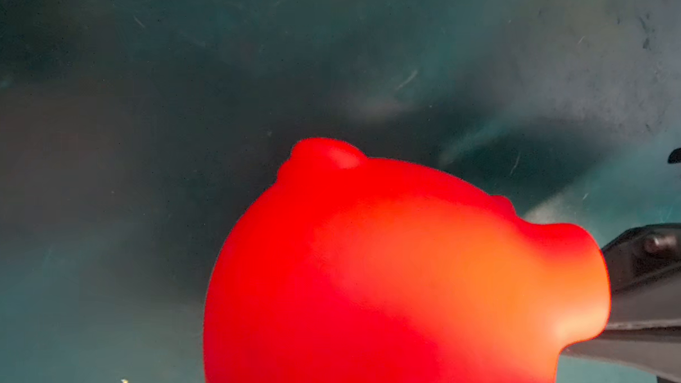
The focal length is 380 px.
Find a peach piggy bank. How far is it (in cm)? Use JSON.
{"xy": [397, 309], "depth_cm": 8.3}
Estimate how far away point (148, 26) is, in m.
0.12
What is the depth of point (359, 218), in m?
0.09
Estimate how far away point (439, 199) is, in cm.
9.1
